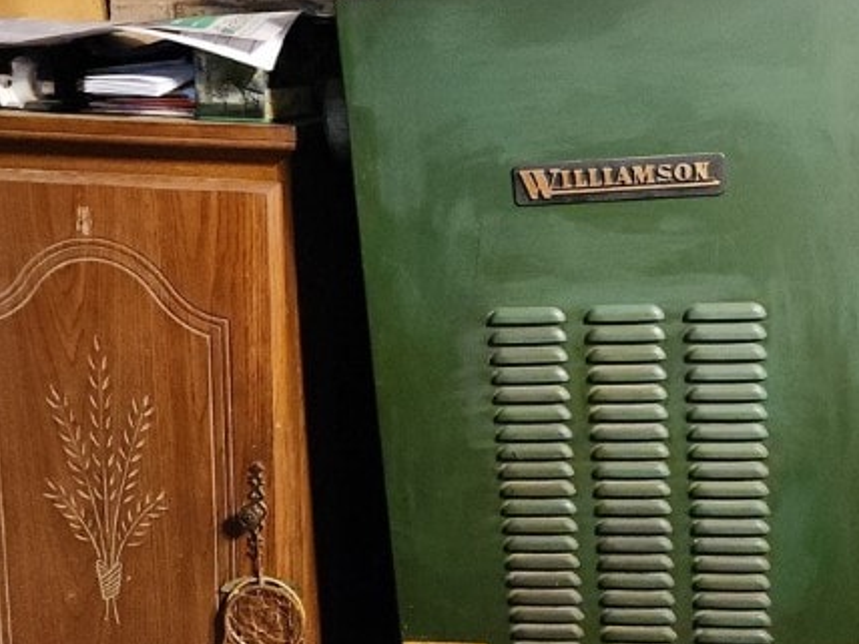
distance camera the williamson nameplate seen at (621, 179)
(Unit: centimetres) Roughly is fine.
119 cm.

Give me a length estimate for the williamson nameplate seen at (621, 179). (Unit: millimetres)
I'd guess 206 mm.

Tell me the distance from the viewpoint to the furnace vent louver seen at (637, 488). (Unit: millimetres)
Around 1259 mm.

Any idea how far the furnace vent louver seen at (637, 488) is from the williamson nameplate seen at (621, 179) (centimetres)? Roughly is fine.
Just about 32 cm.

